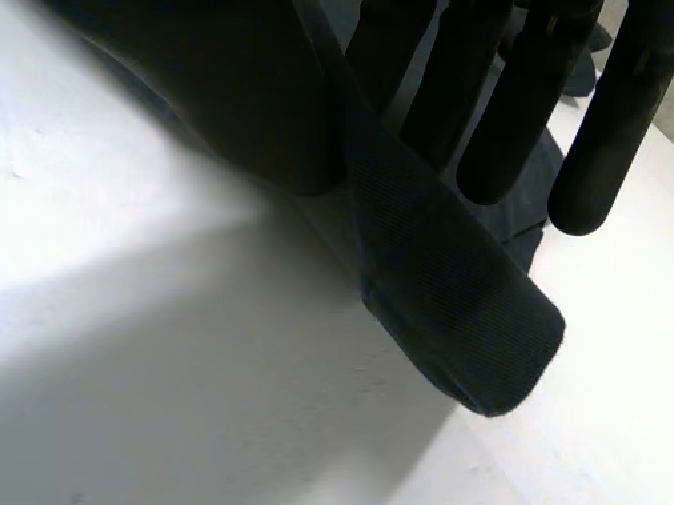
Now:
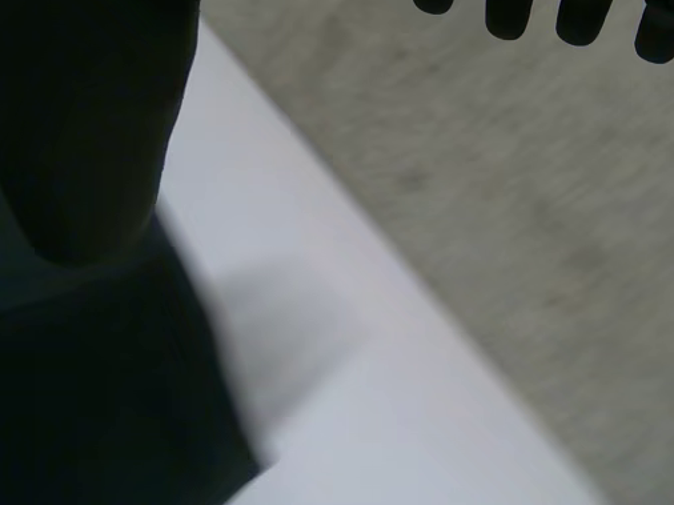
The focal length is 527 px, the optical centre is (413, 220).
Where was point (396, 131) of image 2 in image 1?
out of view
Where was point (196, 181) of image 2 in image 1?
hidden
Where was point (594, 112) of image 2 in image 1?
out of view
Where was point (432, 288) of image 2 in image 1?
out of view
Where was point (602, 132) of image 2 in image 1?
out of view
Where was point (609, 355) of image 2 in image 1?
out of view
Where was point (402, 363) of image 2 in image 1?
out of view
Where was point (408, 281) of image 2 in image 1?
out of view
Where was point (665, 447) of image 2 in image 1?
out of view
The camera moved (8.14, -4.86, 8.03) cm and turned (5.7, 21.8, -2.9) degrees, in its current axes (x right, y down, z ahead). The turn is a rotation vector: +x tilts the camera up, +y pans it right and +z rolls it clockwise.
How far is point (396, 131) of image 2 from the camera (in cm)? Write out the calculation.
In image 1: out of view, so can't triangulate
Estimated depth ≈ 58.8 cm
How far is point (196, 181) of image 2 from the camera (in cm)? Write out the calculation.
In image 1: hidden, so can't triangulate
Estimated depth ≈ 37.6 cm
